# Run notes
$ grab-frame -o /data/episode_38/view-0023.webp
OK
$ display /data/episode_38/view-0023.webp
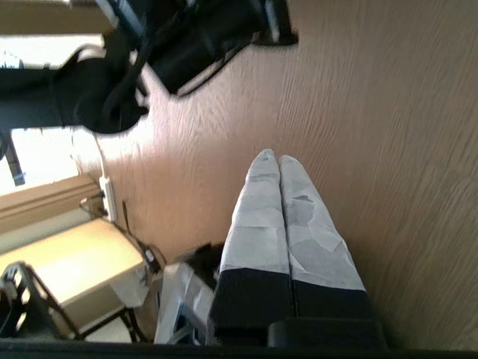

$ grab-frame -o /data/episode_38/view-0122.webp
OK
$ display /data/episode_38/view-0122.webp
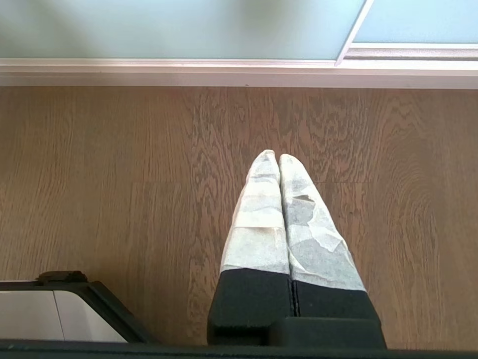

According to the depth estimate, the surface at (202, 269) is 0.67 m from the camera.
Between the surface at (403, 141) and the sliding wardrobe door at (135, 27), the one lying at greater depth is the surface at (403, 141).
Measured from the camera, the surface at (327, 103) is 0.73 m away.
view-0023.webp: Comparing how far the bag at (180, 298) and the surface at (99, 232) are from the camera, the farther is the surface at (99, 232).
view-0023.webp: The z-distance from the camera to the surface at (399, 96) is 0.44 m.
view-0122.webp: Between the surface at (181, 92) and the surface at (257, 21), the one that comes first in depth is the surface at (257, 21).
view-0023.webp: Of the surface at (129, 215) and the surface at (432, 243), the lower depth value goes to the surface at (432, 243).
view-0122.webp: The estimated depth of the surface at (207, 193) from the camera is 0.70 m.
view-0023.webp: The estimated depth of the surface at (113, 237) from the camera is 1.39 m.
